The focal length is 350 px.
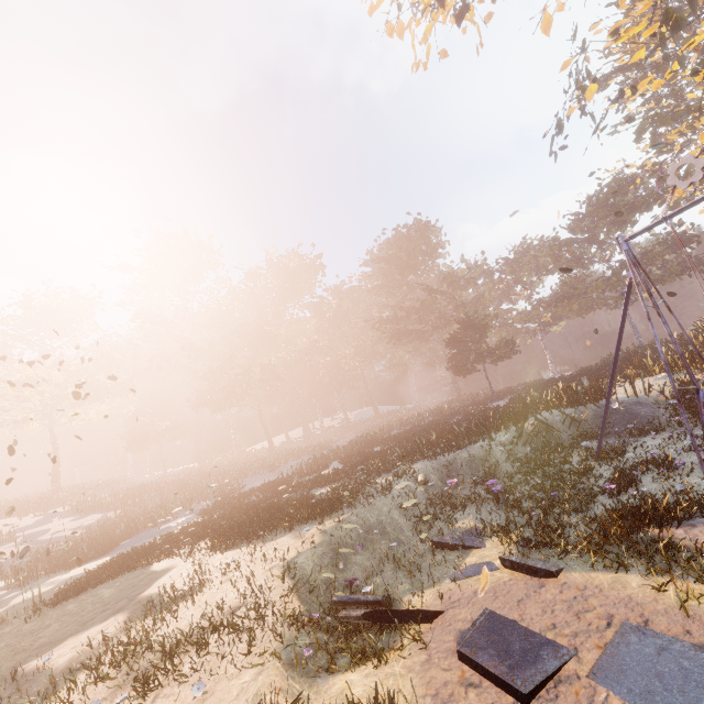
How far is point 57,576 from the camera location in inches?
717

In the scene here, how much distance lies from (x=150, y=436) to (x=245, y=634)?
53.2 meters

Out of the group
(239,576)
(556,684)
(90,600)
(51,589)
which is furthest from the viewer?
(51,589)

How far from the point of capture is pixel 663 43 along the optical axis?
13.5m

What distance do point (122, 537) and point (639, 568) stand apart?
97.7 feet

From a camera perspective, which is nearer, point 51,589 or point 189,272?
point 51,589

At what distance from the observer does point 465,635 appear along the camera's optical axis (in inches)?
222

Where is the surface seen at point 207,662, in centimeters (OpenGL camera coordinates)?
(-267, -574, -650)

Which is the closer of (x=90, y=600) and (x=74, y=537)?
(x=90, y=600)

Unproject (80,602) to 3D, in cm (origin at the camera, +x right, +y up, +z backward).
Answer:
(-934, -862, -1212)

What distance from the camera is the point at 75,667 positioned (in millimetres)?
8375

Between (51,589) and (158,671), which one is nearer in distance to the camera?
(158,671)

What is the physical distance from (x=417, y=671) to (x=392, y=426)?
37530 mm

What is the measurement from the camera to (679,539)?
6016 millimetres

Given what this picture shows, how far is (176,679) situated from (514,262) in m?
60.7

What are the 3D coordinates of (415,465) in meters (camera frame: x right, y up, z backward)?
(2.80, -5.05, -15.61)

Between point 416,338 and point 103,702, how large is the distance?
44689 millimetres

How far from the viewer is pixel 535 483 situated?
10945mm

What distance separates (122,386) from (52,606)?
4068 cm

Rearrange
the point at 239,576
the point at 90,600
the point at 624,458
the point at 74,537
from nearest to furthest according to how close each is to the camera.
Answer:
1. the point at 239,576
2. the point at 624,458
3. the point at 90,600
4. the point at 74,537

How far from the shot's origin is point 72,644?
31.4ft

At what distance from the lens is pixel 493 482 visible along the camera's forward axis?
10914mm

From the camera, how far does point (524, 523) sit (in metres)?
9.03
